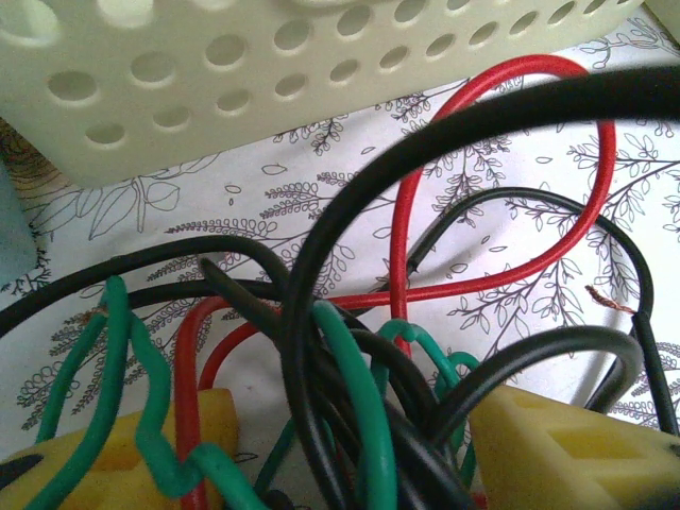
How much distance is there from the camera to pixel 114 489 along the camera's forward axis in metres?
0.057

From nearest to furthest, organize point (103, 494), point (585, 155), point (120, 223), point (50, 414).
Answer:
1. point (103, 494)
2. point (50, 414)
3. point (120, 223)
4. point (585, 155)

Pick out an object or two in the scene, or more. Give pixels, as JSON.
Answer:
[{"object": "black cable", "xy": [320, 244]}, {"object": "green cable", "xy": [356, 372]}, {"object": "red cable", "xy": [398, 235]}]

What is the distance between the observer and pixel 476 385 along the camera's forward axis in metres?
0.065

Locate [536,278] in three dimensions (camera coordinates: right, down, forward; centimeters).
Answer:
(5.6, 0.7, 11.9)

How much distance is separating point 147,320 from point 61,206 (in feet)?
0.132

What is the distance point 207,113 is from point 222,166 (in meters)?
0.023

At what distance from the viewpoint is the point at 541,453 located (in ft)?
0.203

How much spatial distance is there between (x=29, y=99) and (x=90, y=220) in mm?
41

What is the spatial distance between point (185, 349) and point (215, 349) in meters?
0.030

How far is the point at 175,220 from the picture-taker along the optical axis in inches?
4.42

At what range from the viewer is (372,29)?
95 millimetres

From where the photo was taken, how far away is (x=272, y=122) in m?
0.115

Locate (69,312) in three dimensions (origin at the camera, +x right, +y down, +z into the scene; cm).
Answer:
(-6.8, 1.4, 10.1)

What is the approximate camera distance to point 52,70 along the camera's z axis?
0.071 metres

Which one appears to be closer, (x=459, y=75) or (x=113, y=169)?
(x=113, y=169)

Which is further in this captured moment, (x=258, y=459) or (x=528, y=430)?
(x=258, y=459)

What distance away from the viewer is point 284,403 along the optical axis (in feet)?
0.329
